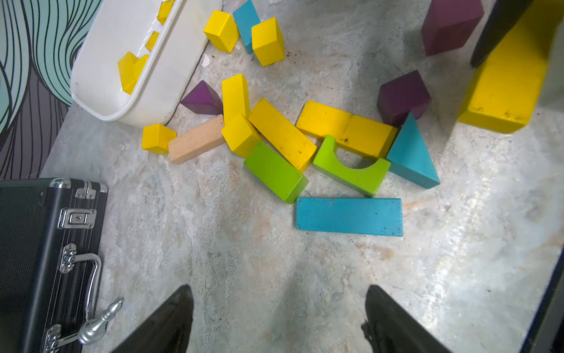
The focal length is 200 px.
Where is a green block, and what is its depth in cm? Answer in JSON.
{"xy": [277, 173], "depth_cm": 19.1}
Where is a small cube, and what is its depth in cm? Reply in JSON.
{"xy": [269, 50], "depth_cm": 22.8}
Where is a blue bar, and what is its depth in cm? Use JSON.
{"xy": [357, 216], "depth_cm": 17.4}
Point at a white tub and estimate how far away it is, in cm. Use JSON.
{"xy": [124, 25], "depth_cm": 31.3}
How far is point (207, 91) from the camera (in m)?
0.239
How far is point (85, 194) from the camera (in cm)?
28.6
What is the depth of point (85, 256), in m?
0.272
